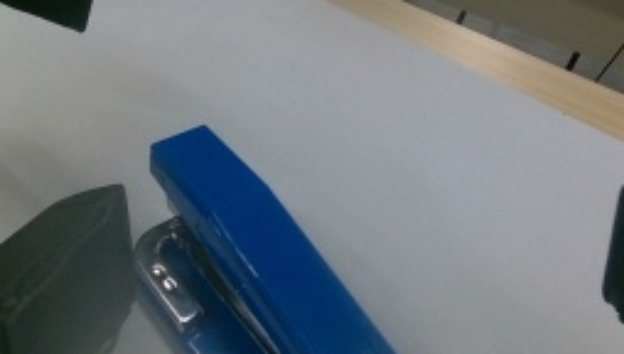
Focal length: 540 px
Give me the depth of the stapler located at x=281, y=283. Looks like 157 mm.
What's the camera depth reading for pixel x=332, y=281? It's 160 mm away.
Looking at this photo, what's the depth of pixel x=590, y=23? Somewhere near 1280 mm.
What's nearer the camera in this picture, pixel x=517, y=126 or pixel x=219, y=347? Pixel x=219, y=347.
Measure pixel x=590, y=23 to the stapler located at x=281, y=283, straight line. Around 1378 mm.
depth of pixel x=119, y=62 Pixel x=119, y=62 sits about 342 mm away.
